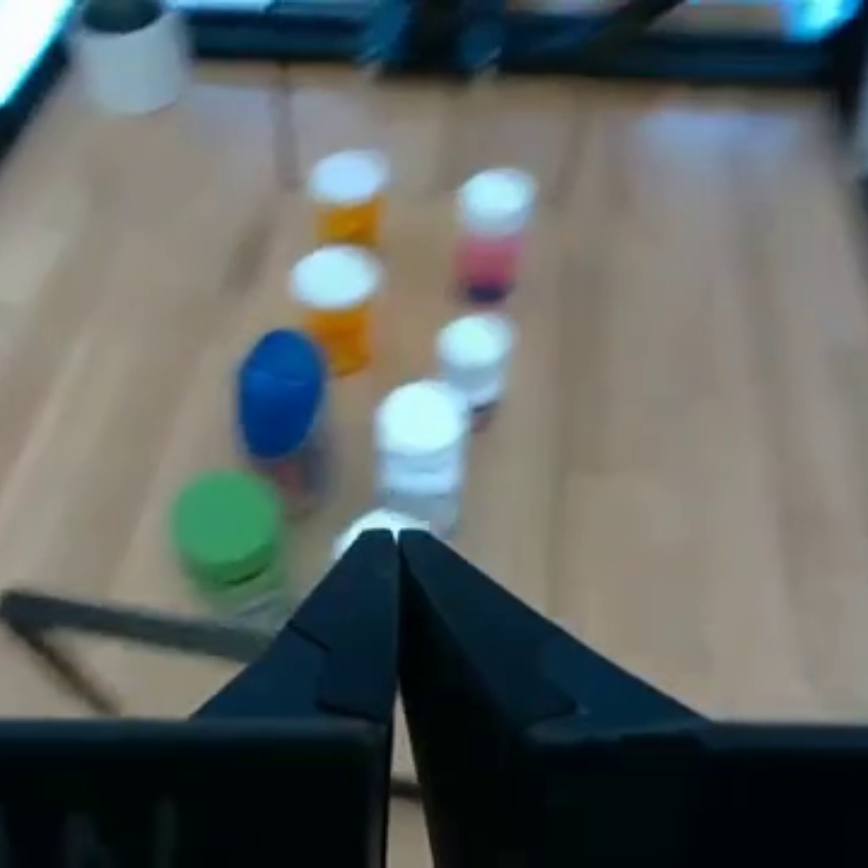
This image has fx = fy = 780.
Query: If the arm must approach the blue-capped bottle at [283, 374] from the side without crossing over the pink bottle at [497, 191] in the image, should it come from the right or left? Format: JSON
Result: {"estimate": "left"}
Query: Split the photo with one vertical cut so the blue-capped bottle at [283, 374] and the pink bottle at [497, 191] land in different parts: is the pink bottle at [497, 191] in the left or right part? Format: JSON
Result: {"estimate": "right"}
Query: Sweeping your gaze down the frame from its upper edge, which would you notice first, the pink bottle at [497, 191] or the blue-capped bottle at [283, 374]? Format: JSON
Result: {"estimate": "the pink bottle"}
